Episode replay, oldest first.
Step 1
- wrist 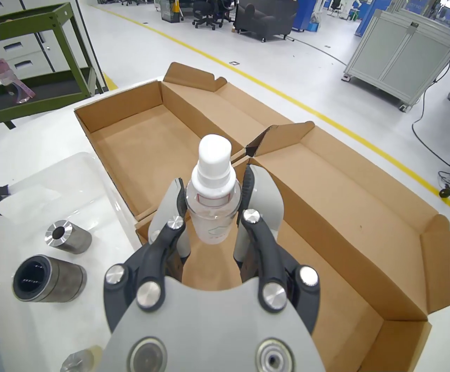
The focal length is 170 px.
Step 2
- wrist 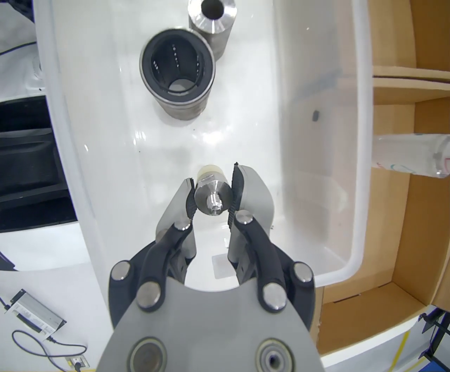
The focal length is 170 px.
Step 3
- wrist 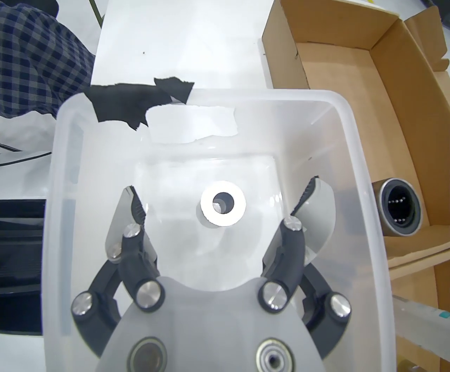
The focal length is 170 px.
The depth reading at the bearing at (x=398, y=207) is 0.141 meters.
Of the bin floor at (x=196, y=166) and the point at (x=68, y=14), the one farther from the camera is the point at (x=68, y=14).
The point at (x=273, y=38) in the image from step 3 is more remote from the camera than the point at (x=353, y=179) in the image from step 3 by 0.106 meters.
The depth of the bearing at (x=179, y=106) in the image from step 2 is 0.119 meters.
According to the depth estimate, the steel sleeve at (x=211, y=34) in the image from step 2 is 0.128 meters from the camera.
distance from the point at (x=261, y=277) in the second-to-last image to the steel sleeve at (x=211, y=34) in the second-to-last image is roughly 0.167 meters
